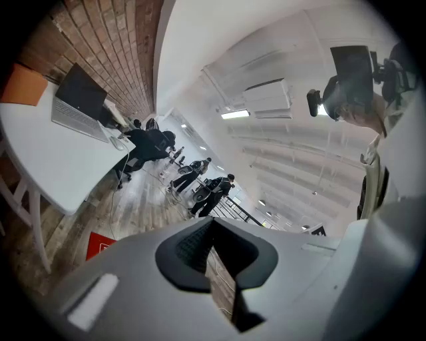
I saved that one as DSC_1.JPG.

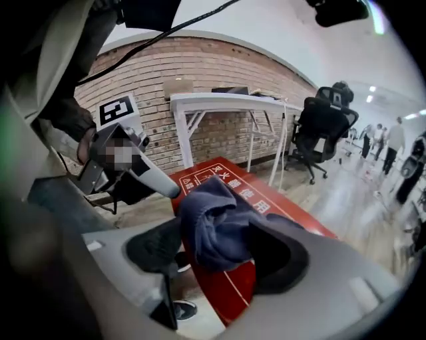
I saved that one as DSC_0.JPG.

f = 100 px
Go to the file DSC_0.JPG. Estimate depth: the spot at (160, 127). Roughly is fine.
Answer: Somewhere near 0.8 m.
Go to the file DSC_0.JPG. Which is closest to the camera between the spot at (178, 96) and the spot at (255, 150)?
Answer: That's the spot at (178, 96).
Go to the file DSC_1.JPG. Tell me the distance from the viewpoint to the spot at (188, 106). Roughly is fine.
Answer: It's about 3.4 m away.
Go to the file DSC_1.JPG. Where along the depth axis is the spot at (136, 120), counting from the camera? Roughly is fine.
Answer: Estimated at 1.5 m.
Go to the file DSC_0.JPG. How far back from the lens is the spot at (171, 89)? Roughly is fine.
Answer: About 0.5 m from the camera.
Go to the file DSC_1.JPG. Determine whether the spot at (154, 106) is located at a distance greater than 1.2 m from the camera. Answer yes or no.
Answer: Yes
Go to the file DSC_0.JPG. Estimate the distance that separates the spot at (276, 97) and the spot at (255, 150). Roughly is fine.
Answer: Best guess: 0.8 m.
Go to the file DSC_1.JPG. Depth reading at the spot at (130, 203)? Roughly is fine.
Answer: I'd estimate 1.1 m.
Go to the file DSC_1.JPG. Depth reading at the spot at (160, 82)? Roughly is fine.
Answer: Roughly 1.1 m from the viewpoint.
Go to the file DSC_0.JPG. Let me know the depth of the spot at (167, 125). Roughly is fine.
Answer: I'd say 0.8 m.
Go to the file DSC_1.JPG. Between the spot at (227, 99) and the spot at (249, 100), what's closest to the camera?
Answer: The spot at (249, 100) is in front.
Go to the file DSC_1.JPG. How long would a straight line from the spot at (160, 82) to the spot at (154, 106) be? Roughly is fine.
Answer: Roughly 1.7 m.
